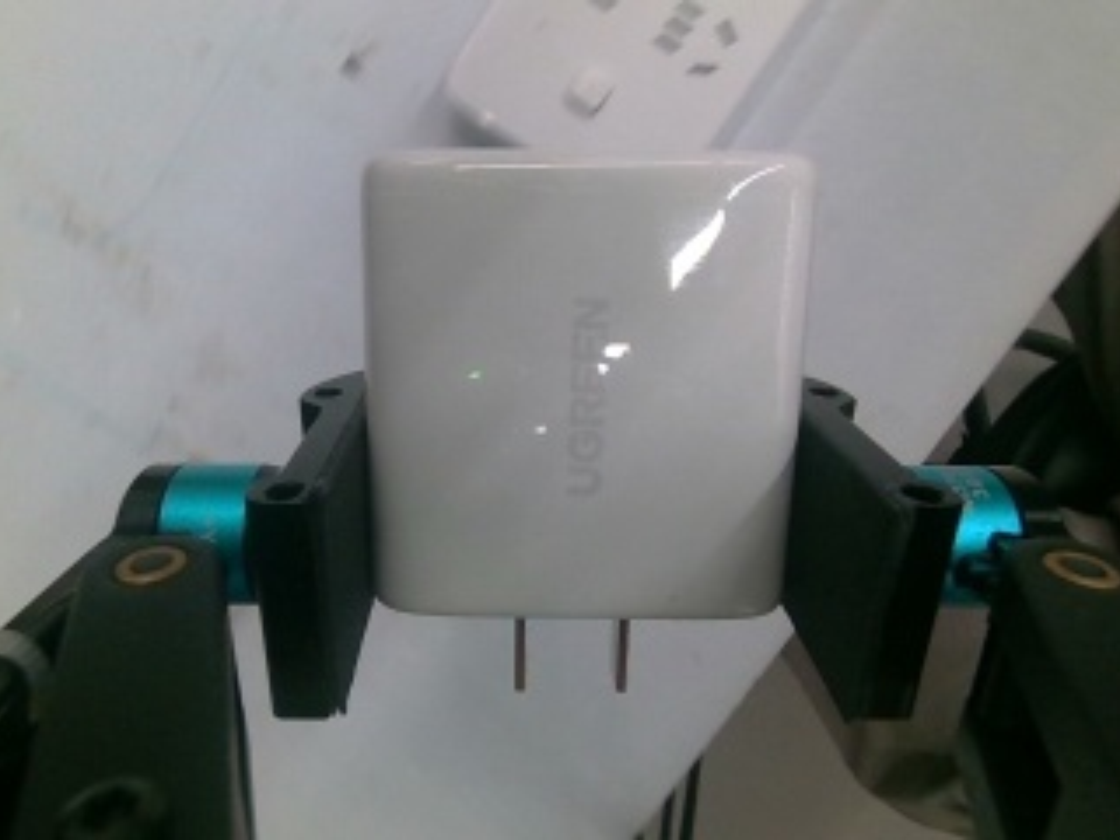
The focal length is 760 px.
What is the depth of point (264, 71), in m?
0.284
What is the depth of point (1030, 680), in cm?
6.3
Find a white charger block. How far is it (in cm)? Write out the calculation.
Pixel: (586, 285)
Edge pixels: (581, 613), (588, 162)
Size in pixels = √((588 − 581)² + (613 − 162)²) = 451 px
Real size ≈ 5.3 cm
Depth = focal length × real size / size in pixels = 760 × 5.3 / 451 = 8.9 cm
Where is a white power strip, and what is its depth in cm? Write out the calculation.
Pixel: (586, 75)
Edge pixels: (449, 77), (754, 77)
Size in pixels = 754 − 449 = 305 px
Real size ≈ 9.9 cm
Depth = focal length × real size / size in pixels = 760 × 9.9 / 305 = 24.7 cm
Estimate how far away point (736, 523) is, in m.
0.090
